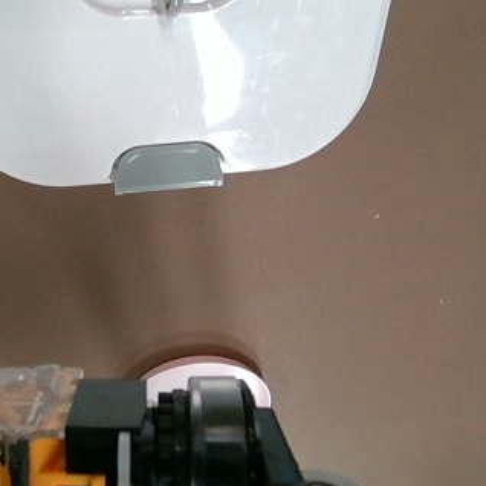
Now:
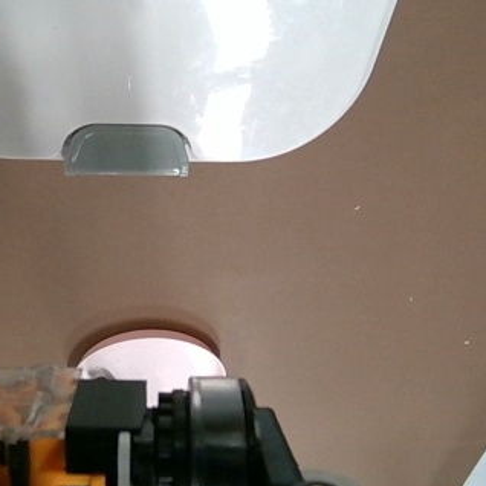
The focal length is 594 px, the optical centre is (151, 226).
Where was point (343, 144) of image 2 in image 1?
[356, 156]
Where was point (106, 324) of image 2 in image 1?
[152, 353]
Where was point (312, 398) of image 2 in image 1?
[357, 414]
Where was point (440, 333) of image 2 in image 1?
[475, 335]
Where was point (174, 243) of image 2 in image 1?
[209, 267]
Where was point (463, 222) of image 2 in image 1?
[480, 220]
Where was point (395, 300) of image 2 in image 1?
[425, 304]
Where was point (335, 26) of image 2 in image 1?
[338, 39]
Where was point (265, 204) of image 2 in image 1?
[290, 220]
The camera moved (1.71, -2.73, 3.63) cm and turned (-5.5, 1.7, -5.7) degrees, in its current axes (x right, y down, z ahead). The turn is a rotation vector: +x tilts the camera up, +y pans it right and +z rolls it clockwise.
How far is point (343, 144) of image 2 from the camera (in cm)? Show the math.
Same point in image 1: (356, 156)
Lens distortion: small
Corrected for the turn = (356, 156) rotated by (5.5, -1.7, 5.7) degrees = (348, 119)
Shift in y = 119 − 144 = -25 px
Pixels from centre = 119 − 226 = -107 px
Depth = (focal length × move down − pixels from centre × move ahead) / shift = (594 × (-2.73) − (-107) × 3.63) / (-25) = (-1621.62 − (-388.41)) / (-25) = -1233.21 / (-25) = 49.3 cm
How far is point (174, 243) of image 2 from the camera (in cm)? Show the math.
Same point in image 1: (209, 267)
Lens distortion: small
Corrected for the turn = (209, 267) rotated by (5.5, -1.7, 5.7) degrees = (190, 215)
Shift in y = 215 − 243 = -28 px
Pixels from centre = 215 − 226 = -11 px
Depth = (focal length × move down − pixels from centre × move ahead) / shift = (594 × (-2.73) − (-11) × 3.63) / (-28) = (-1621.62 − (-39.93)) / (-28) = -1581.69 / (-28) = 56.5 cm
